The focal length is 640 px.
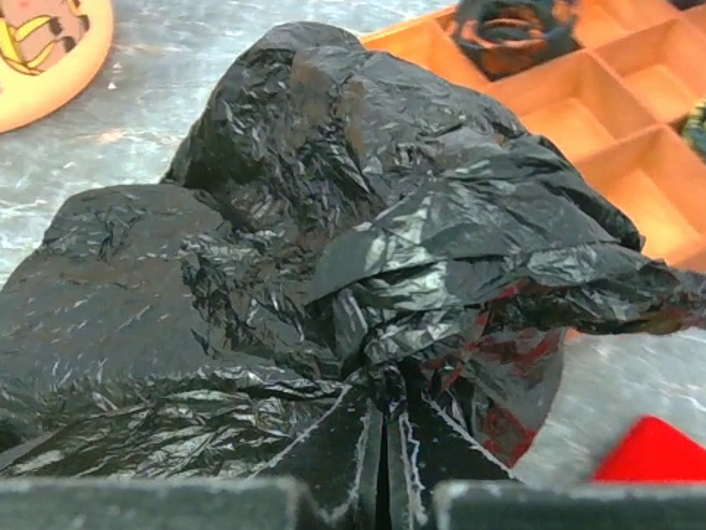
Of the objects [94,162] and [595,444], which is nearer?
[595,444]

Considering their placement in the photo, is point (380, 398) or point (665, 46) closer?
point (380, 398)

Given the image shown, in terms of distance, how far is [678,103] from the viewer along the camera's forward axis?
1.555ft

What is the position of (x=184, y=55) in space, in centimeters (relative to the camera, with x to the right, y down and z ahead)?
(-14.0, -17.4, 54.7)

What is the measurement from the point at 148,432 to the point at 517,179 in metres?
0.110

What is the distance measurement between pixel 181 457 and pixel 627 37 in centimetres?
44.3

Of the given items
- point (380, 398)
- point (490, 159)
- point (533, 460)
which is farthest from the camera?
point (533, 460)

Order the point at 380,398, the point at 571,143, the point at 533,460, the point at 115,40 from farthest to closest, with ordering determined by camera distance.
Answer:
the point at 115,40 → the point at 571,143 → the point at 533,460 → the point at 380,398

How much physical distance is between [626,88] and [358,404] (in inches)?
15.58

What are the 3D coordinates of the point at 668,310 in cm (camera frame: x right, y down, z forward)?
(6.8, 1.0, 13.1)

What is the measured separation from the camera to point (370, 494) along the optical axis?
0.232 feet

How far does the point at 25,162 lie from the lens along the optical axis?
490 mm

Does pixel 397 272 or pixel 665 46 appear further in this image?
pixel 665 46

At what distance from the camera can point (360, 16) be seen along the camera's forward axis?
0.562 meters

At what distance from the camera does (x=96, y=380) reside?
180 mm

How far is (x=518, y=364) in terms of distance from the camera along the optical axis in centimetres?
14.5

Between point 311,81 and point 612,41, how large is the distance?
35.3 cm

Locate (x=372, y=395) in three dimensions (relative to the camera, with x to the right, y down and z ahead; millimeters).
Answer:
(4, 24, 114)

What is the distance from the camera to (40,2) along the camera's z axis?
45.1 cm

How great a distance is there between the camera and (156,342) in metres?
0.182

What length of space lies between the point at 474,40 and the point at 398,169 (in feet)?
1.088

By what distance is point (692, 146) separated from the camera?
1.302ft
